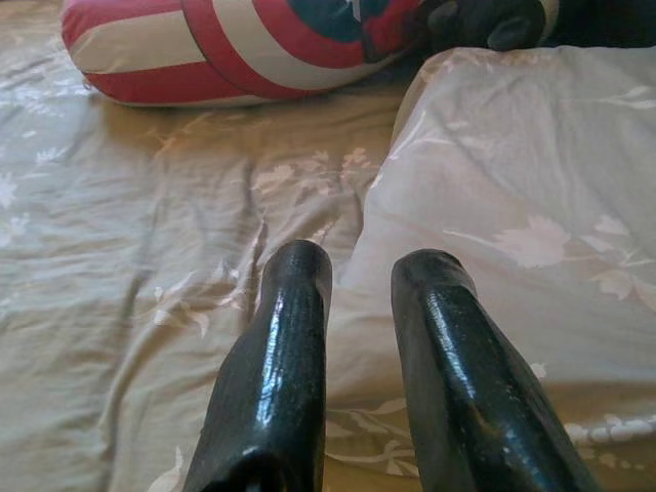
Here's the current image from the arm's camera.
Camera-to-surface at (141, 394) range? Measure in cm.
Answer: Roughly 39.0 centimetres
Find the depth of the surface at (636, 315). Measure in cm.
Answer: Roughly 29.8 centimetres
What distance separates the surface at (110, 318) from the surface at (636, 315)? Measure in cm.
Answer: Roughly 48.4 centimetres
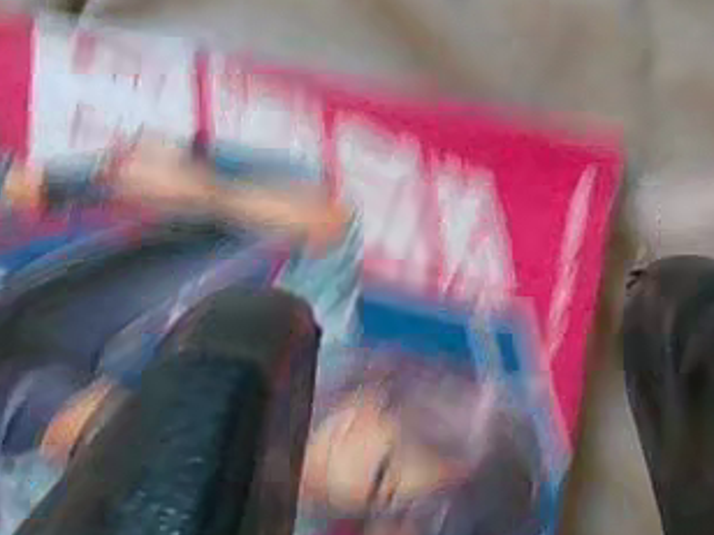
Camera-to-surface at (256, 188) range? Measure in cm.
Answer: Roughly 22.9 centimetres
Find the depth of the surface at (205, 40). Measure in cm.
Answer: Roughly 24.9 centimetres
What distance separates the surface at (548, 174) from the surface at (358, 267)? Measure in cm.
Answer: Roughly 5.3 centimetres
